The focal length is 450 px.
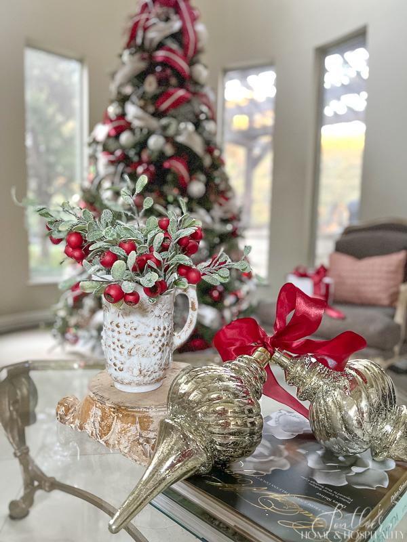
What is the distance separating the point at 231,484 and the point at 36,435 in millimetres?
729

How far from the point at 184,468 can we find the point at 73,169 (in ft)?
12.3

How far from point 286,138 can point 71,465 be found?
3382mm

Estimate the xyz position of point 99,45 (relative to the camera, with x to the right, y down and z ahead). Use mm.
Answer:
(-881, -1909, 3768)

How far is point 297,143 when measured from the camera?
3725mm

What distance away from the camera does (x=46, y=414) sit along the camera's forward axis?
1225 millimetres

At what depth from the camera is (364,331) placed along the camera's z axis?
2059mm

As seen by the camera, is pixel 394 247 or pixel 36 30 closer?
pixel 394 247

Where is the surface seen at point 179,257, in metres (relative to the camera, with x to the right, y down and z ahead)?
(-0.04, -0.02, 0.67)

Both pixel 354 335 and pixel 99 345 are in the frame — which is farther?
pixel 99 345

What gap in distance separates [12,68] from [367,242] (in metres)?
2.84

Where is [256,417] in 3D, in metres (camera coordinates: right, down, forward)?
(0.07, 0.19, 0.58)

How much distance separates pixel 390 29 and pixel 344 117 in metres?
0.69

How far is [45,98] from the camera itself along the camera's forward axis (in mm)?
3676

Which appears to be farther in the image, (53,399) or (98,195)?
(98,195)

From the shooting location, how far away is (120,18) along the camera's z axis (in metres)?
3.83

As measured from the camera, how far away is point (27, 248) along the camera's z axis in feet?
11.5

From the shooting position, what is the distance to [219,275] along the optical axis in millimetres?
716

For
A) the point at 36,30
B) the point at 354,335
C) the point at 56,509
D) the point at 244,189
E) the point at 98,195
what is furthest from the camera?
the point at 244,189

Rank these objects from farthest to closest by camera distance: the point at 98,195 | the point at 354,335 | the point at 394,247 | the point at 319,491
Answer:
the point at 394,247, the point at 98,195, the point at 354,335, the point at 319,491

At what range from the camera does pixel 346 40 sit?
3422 mm

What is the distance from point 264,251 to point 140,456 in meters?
3.46

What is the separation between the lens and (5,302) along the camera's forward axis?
342 centimetres
